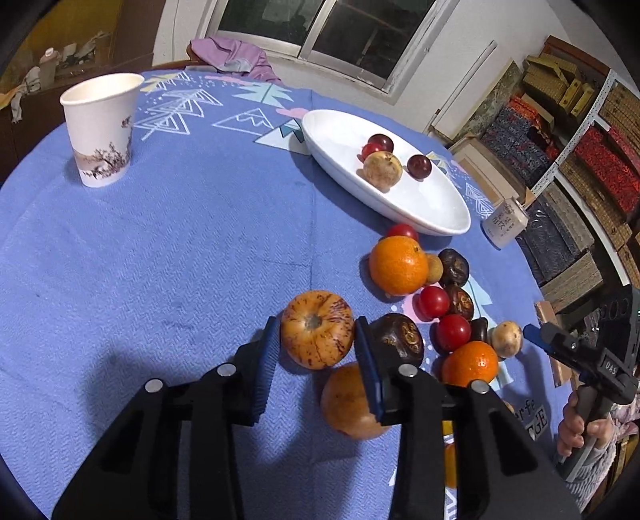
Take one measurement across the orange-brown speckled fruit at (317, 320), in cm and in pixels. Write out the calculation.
Actual size: about 4.0 cm
Edges: (317, 290), (317, 370)
Apparent size = 370 - 290 = 80 px
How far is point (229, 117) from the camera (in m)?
0.267
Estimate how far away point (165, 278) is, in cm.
12.9
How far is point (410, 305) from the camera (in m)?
0.193
